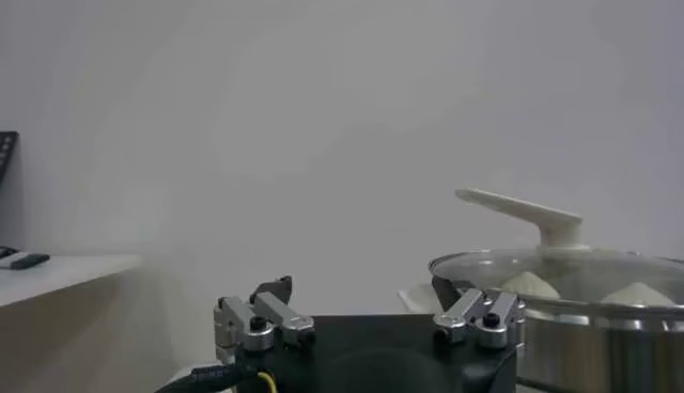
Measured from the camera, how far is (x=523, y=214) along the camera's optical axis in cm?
38.3

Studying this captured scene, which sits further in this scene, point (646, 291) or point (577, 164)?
point (577, 164)

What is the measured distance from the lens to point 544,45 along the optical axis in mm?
665

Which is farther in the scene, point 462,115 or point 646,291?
point 462,115

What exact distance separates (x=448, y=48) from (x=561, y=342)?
558 mm

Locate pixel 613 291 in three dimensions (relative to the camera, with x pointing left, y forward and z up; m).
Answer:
(-0.297, 0.385, -0.101)

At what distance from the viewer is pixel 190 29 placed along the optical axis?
25.49 inches

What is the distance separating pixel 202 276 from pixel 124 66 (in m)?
0.42

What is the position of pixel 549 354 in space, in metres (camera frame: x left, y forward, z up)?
(-0.159, 0.271, -0.120)

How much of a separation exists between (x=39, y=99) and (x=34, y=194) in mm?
179

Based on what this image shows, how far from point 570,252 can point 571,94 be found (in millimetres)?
435

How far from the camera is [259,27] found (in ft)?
2.13

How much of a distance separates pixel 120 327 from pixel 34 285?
270 millimetres

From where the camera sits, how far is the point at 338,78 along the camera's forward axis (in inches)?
25.84

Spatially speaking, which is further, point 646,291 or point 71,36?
point 71,36

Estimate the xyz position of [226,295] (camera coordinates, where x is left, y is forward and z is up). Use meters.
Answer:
(0.229, 0.670, -0.182)

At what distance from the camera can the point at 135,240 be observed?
663 millimetres

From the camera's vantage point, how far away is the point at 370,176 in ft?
2.18

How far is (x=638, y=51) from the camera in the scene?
668 mm

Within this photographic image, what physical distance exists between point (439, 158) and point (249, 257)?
408 millimetres

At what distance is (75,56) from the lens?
0.65 meters
